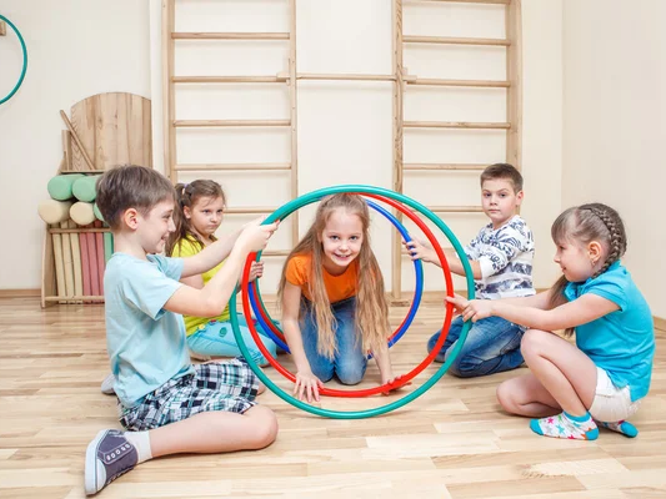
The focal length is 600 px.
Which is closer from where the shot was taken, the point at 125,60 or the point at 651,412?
the point at 651,412

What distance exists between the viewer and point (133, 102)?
4017 millimetres

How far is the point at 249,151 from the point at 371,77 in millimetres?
889

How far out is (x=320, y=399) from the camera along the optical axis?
78.5 inches

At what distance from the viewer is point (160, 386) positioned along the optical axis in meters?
1.59

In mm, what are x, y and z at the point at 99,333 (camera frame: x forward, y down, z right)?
(2987, 417, -1153)

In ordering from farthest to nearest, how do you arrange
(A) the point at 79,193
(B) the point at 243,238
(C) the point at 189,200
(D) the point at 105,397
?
(A) the point at 79,193 > (C) the point at 189,200 > (D) the point at 105,397 > (B) the point at 243,238

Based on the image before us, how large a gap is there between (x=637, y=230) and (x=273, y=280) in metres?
2.13

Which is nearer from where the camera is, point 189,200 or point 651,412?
point 651,412

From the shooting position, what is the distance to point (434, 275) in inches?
152

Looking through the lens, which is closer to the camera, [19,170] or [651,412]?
[651,412]

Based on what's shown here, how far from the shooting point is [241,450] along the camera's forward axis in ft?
5.14

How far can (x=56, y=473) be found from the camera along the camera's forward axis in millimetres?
1454

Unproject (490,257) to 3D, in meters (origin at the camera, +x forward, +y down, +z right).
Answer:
(2.15, 0.03, 0.57)

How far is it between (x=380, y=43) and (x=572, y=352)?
2.69 meters

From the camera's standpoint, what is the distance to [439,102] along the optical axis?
3816mm

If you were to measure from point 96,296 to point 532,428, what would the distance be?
9.89ft

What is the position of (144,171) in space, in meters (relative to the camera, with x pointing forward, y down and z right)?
(1.57, -0.20, -0.49)

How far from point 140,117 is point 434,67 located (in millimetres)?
1965

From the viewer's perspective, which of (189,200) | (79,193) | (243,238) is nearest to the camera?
(243,238)

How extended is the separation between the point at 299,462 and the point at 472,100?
2937mm

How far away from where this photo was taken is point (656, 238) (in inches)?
114

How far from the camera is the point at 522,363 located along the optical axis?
233 centimetres
